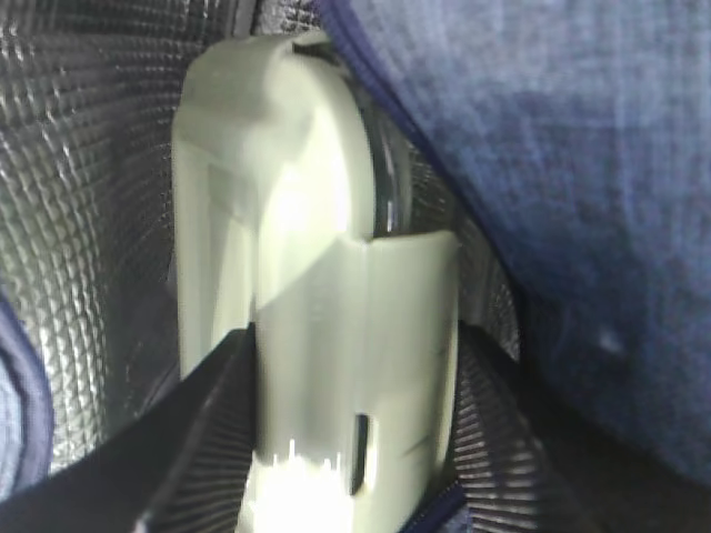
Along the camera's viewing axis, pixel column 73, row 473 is 2.7 inches out.
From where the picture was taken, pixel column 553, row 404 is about 3.3 inches away.
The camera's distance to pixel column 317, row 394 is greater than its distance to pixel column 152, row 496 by 1.5 inches.
